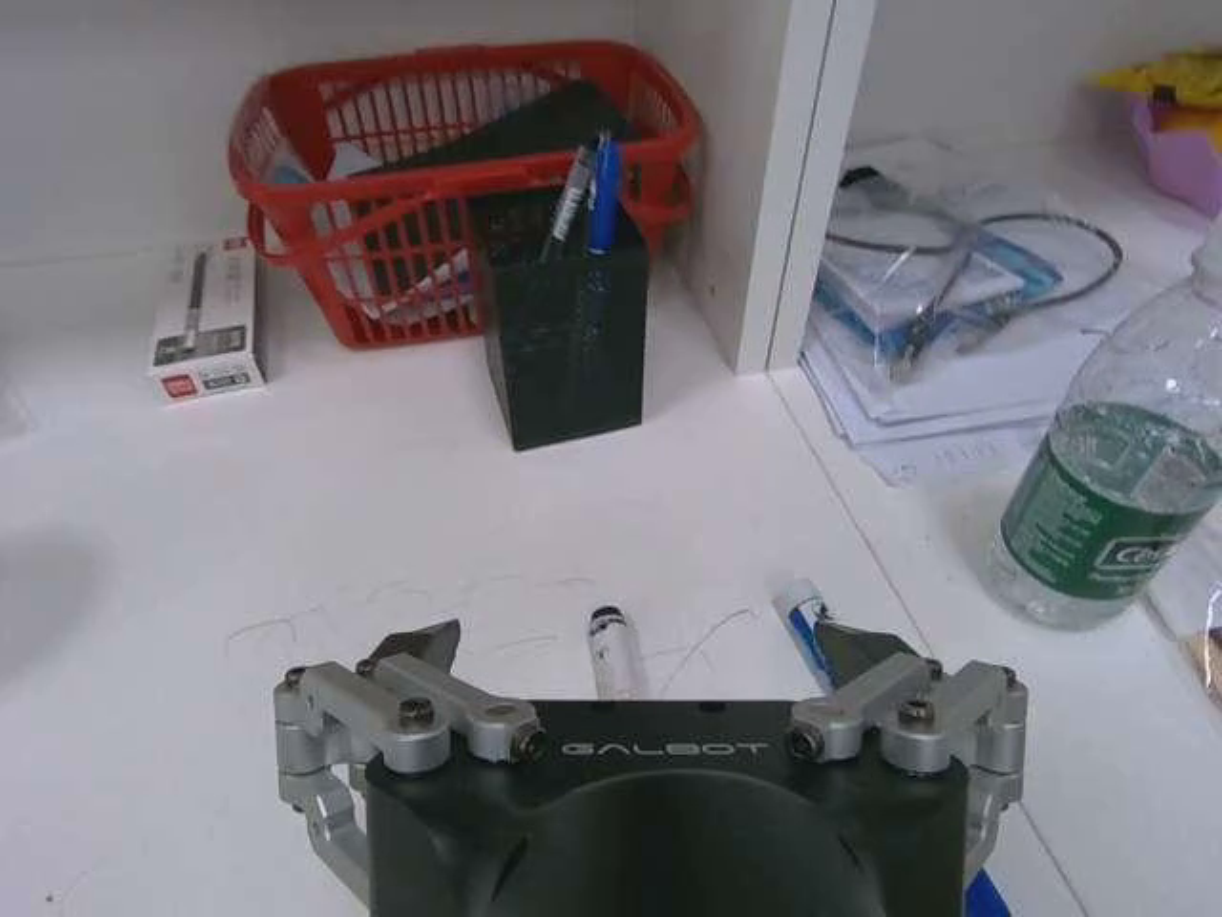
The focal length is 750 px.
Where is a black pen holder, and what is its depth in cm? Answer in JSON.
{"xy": [562, 316], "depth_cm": 34.5}
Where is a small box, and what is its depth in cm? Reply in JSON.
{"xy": [205, 342], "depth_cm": 42.6}
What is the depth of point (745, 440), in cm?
40.0
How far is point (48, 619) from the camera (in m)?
0.328
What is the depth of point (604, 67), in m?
0.500
